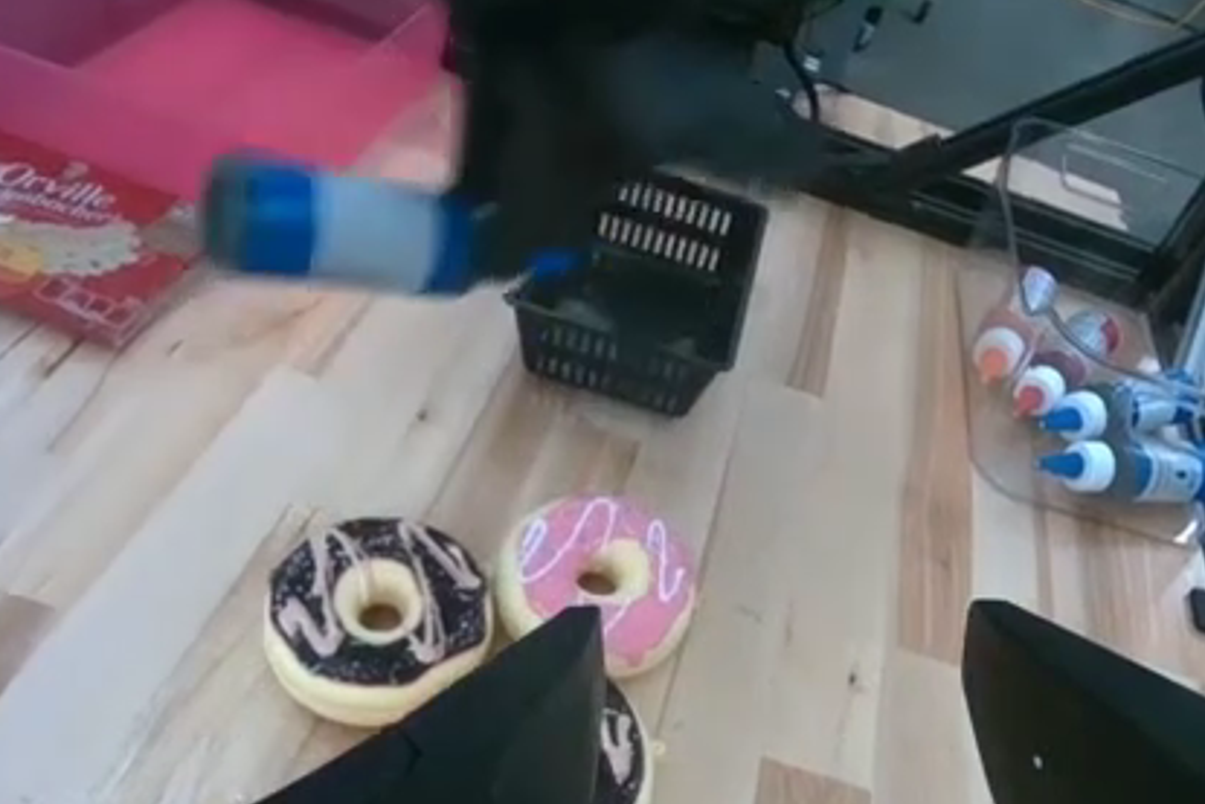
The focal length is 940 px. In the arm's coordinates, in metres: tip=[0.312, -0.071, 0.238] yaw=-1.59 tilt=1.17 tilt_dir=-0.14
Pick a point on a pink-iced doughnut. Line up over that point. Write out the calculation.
Pink-iced doughnut: at (593, 552)
Spot straight below the gripper: below the image
Error right in the image ≈ -0.003 m
Error up in the image ≈ 0.196 m
Image right, in the arm's axes = (cos(yaw), sin(yaw)) = (cos(-1.59), sin(-1.59)) = (-0.019, -1.000)
Image up, in the arm's axes = (-sin(yaw), cos(yaw)) = (1.000, -0.019)
Move = error right × image right + error up × image up = -0.003 × (-0.019, -1.000) + 0.196 × (1.000, -0.019) = (0.196, -0.001) m
Target = tip + move = (0.312, -0.071) + (0.196, -0.001) = (0.508, -0.072) m
Distance to move = √(0.196² + (-0.001)²) = 0.196 m
Lined up before moving (within 0.02 m)? 0.196 ≥ 0.02, so no
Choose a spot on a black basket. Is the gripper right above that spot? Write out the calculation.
Black basket: at (625, 352)
Spot straight below the gripper: below the image
Error right in the image ≈ -0.002 m
Error up in the image ≈ 0.301 m
Image right, in the arm's axes = (cos(yaw), sin(yaw)) = (cos(-1.59), sin(-1.59)) = (-0.019, -1.000)
Image up, in the arm's axes = (-sin(yaw), cos(yaw)) = (1.000, -0.019)
Move = error right × image right + error up × image up = -0.002 × (-0.019, -1.000) + 0.301 × (1.000, -0.019) = (0.301, -0.004) m
Target = tip + move = (0.312, -0.071) + (0.301, -0.004) = (0.613, -0.075) m
Distance to move = √(0.301² + (-0.004)²) = 0.301 m
Lined up (within 0.02 m)? 0.301 ≥ 0.02, so no
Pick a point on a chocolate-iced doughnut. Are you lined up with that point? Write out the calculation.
Chocolate-iced doughnut: at (378, 602)
Spot straight below the gripper: below the image
Error right in the image ≈ -0.081 m
Error up in the image ≈ 0.155 m
Image right, in the arm's axes = (cos(yaw), sin(yaw)) = (cos(-1.59), sin(-1.59)) = (-0.019, -1.000)
Image up, in the arm's axes = (-sin(yaw), cos(yaw)) = (1.000, -0.019)
Move = error right × image right + error up × image up = -0.081 × (-0.019, -1.000) + 0.155 × (1.000, -0.019) = (0.157, 0.078) m
Target = tip + move = (0.312, -0.071) + (0.157, 0.078) = (0.469, 0.007) m
Distance to move = √(0.157² + 0.078²) = 0.175 m
Lined up (within 0.02 m)? 0.175 ≥ 0.02, so no
